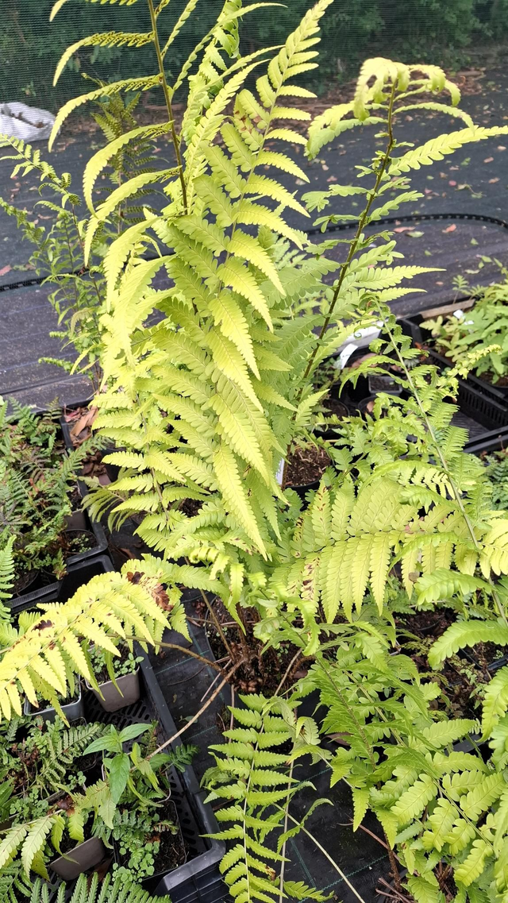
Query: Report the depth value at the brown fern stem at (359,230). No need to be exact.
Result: Approx. 96 cm.
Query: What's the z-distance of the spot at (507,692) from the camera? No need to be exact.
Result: Approx. 74 cm.
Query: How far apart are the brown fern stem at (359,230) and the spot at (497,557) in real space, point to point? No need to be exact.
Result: Approx. 46 cm.
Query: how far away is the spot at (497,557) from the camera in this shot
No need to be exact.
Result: Approx. 78 cm.
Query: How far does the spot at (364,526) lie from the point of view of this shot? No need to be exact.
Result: Approx. 89 cm.
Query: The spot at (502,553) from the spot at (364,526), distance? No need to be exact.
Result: Approx. 17 cm.
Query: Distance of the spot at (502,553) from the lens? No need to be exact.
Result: Approx. 78 cm.
